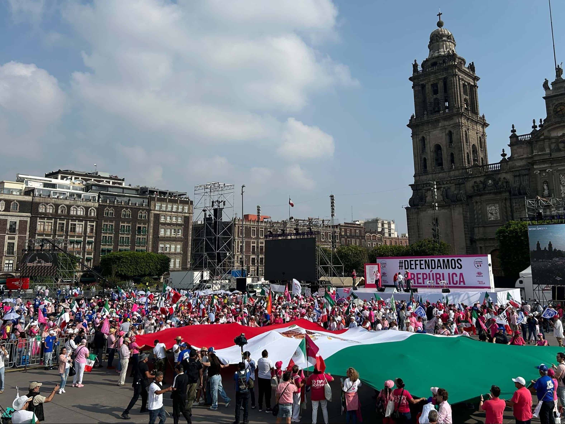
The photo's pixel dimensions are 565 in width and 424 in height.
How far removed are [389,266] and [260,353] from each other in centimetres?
2453

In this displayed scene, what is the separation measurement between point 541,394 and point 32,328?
18116 mm

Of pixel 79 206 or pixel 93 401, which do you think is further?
pixel 79 206

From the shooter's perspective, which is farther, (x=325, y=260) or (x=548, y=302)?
(x=325, y=260)

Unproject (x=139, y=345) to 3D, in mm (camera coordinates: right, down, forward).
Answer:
(-5037, 4688, 14845)

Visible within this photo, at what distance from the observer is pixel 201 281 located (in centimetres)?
5254

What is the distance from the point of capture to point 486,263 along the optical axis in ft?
100

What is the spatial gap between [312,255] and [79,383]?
3205cm

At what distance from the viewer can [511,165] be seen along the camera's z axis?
213 ft

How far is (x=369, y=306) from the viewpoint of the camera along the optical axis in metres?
23.1

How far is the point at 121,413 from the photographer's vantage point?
1106cm

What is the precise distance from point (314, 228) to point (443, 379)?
50.8 meters

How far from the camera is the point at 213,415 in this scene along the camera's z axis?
10.9m

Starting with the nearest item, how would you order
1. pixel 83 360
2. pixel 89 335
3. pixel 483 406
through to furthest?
1. pixel 483 406
2. pixel 83 360
3. pixel 89 335

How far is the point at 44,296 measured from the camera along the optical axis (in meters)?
36.4

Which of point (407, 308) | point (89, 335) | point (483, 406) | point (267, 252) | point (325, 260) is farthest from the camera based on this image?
point (325, 260)

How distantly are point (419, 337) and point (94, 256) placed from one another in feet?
243

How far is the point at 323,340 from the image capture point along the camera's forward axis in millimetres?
13581

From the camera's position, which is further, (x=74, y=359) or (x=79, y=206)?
(x=79, y=206)

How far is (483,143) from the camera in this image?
75938mm

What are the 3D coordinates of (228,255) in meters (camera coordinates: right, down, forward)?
(-7.91, 6.45, 61.66)

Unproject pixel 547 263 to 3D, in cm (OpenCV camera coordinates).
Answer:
(1891, 366, 2960)

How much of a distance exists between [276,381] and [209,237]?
47858 millimetres
